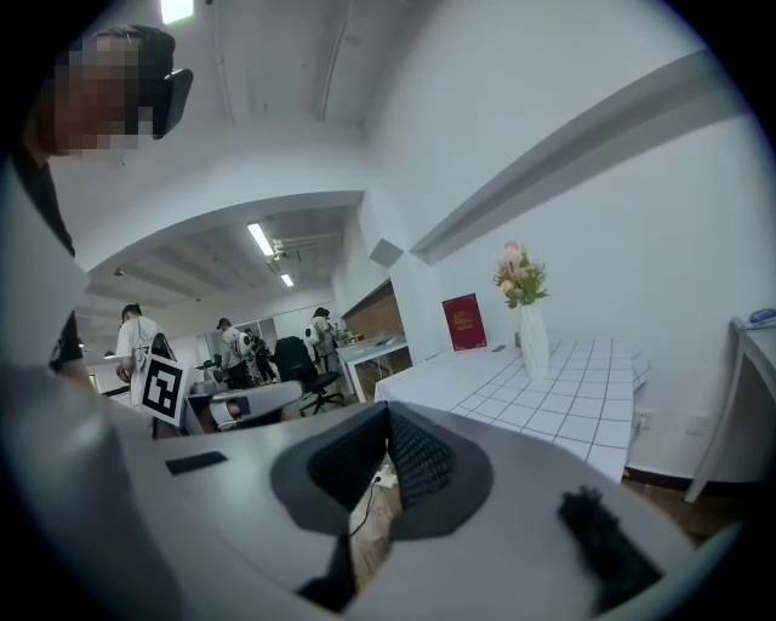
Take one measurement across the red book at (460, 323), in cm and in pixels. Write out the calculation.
Real span: about 15.9 cm
Edges: (449, 327), (480, 319)
Span in the image = sqrt((480 - 449)^2 + (327 - 319)^2) = 32 px
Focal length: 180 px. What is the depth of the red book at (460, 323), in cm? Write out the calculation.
Depth = focal length * real span / span in the image = 180 * 15.9 / 32 = 89.4 cm
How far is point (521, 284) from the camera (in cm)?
39.7
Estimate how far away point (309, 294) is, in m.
5.642
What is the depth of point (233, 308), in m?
4.819
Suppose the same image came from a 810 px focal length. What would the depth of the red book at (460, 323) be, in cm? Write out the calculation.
Depth = focal length * real span / span in the image = 810 * 15.9 / 32 = 402.5 cm
